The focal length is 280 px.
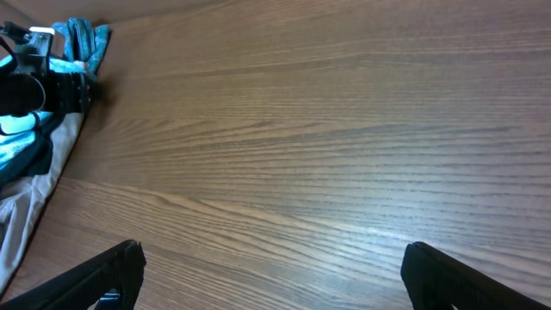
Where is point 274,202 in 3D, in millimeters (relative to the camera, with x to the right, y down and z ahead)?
(2, 60, 340)

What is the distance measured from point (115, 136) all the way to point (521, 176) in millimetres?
573

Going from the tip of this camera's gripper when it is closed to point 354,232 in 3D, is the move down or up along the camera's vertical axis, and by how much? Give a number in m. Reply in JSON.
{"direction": "down", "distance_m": 0.049}

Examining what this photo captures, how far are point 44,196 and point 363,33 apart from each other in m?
0.602

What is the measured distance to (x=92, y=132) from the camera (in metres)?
0.534

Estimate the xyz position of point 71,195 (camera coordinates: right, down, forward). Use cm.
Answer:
(-35.8, 7.3, 49.1)

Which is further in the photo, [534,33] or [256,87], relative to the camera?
[256,87]

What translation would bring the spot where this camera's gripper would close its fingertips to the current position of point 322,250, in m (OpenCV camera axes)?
(0.053, 0.069, 0.205)

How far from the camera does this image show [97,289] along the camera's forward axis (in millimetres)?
71

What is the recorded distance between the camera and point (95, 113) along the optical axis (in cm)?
55.3

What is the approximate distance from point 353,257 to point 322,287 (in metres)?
0.045

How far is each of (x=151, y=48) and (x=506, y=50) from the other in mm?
571

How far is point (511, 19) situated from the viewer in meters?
0.312

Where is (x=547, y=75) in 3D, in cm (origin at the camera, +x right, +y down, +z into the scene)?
(27.6, -7.9, 27.9)

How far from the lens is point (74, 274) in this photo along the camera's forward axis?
67 mm

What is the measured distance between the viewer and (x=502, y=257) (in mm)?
241

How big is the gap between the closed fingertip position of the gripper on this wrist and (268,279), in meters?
0.239

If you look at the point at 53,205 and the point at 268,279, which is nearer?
the point at 268,279

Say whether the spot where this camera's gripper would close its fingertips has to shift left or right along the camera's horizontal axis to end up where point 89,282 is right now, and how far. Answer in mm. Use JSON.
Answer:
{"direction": "left", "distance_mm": 45}

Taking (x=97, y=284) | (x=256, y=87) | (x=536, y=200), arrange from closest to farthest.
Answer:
(x=97, y=284) < (x=536, y=200) < (x=256, y=87)

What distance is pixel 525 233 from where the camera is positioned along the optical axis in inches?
9.49

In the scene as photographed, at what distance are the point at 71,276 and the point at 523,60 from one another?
40.7 cm

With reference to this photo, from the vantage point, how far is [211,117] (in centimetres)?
43.1

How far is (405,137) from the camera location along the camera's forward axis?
31.0cm

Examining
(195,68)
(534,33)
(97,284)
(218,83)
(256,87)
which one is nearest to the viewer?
(97,284)

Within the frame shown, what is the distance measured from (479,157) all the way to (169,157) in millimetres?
401

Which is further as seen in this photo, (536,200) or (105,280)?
(536,200)
